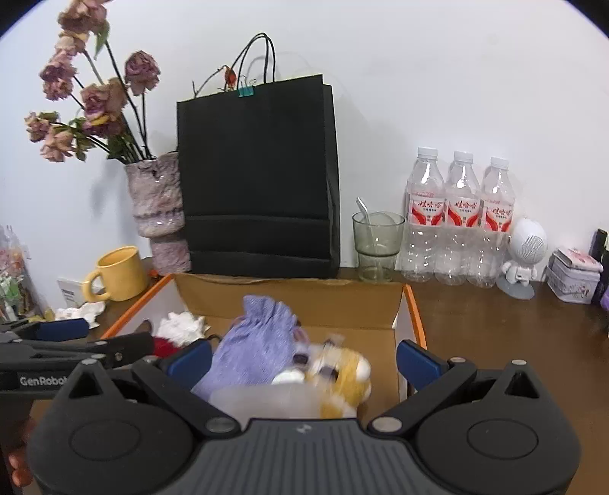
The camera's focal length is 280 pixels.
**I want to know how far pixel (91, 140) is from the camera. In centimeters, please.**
37.3 centimeters

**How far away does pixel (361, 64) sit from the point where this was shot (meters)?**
0.364 meters

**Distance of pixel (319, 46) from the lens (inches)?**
14.2 inches

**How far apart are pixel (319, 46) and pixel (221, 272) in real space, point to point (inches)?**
17.0 inches

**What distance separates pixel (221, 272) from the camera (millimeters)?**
478 millimeters

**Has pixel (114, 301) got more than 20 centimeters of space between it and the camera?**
yes

